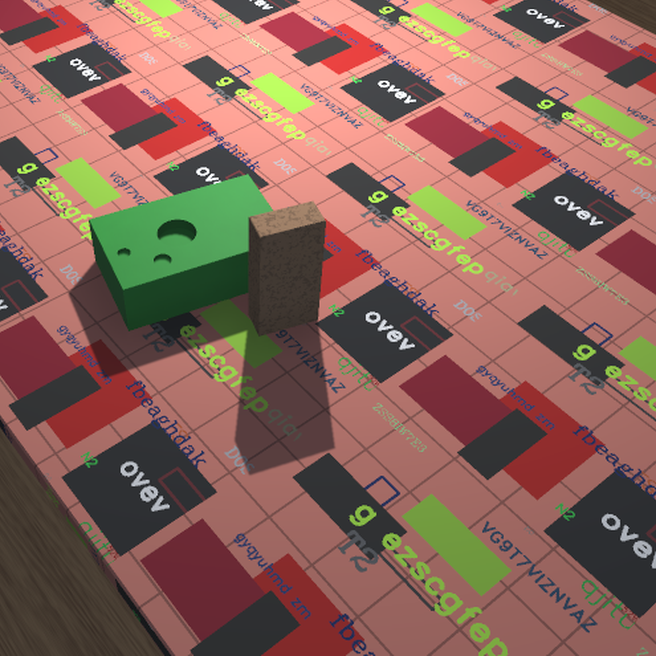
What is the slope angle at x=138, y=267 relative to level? 0°.
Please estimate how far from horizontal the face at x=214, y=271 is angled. 90°.
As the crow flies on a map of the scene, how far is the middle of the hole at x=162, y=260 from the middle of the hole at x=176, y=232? 4.1cm.
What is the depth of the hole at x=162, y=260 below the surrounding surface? 0.4cm.
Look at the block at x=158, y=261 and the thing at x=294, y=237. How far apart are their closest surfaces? 2.9cm.
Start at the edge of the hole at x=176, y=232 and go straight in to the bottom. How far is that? 1.2cm.
